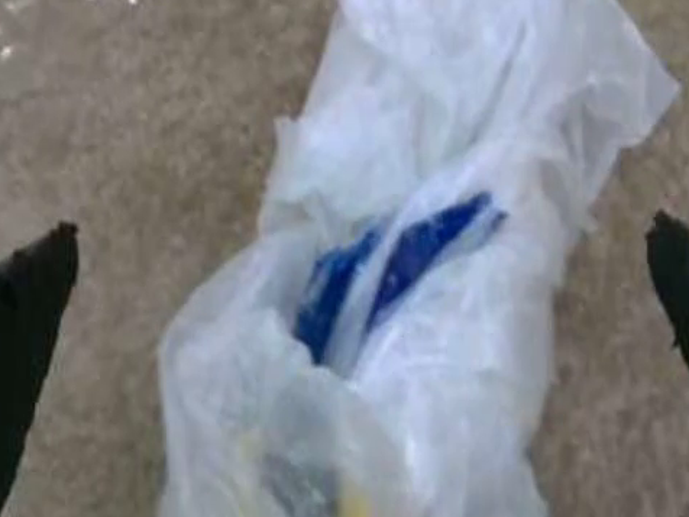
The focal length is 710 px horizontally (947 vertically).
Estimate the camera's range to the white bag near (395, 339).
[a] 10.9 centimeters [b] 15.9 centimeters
[a] 10.9 centimeters
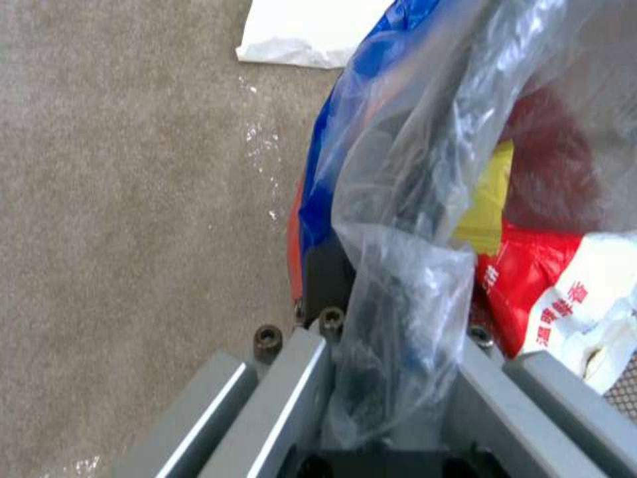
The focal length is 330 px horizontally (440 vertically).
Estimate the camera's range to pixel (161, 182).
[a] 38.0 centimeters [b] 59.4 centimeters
[a] 38.0 centimeters
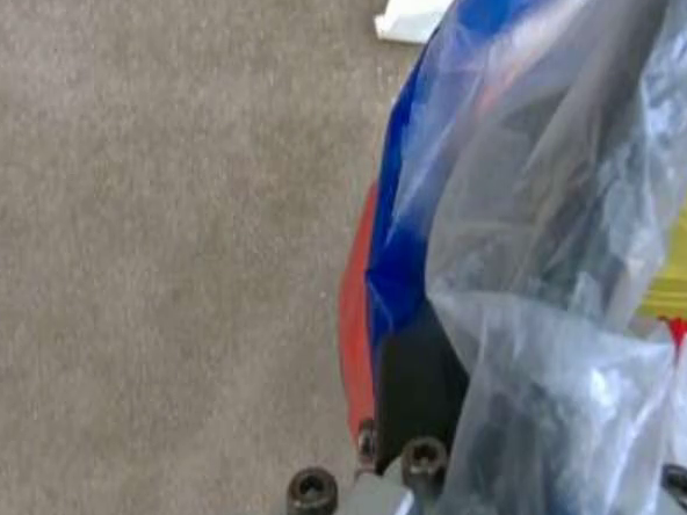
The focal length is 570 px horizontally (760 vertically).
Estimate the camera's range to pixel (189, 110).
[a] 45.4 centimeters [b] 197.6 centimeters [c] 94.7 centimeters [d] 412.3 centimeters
[a] 45.4 centimeters
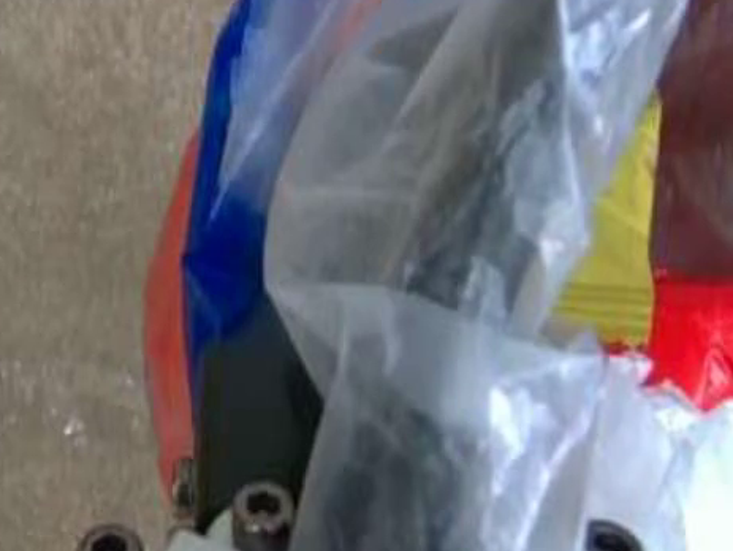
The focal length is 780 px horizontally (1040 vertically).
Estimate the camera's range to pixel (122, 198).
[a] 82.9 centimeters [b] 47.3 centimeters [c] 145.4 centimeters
[b] 47.3 centimeters
